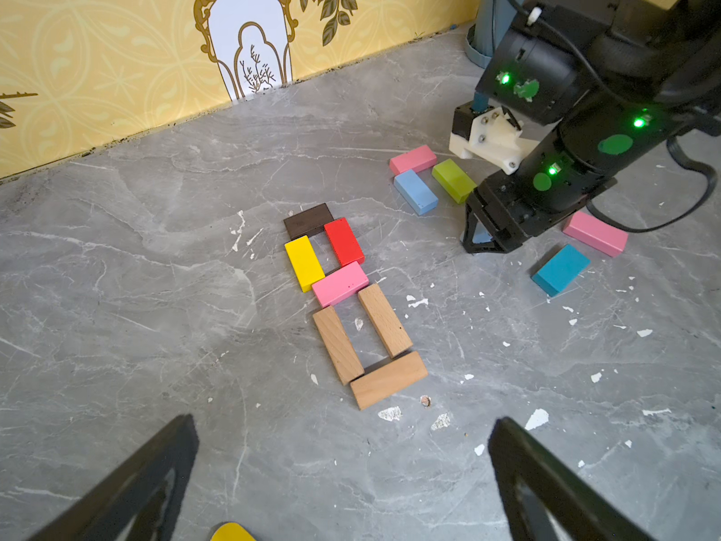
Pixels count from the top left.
distance from the spot at x=175, y=494 to the spot at x=187, y=283 in centimetres? Don't use digits.
Answer:
thirty-one centimetres
Which is nearer to us in this shot, the spot at x=80, y=181 or the spot at x=187, y=283?
Answer:
the spot at x=187, y=283
How much distance separates the camera from the spot at x=82, y=113 in centimetres? Don't use digits.
Answer:
forty-three centimetres
which one closer to camera, the spot at x=40, y=219 or the spot at x=79, y=400?
Answer:
the spot at x=79, y=400
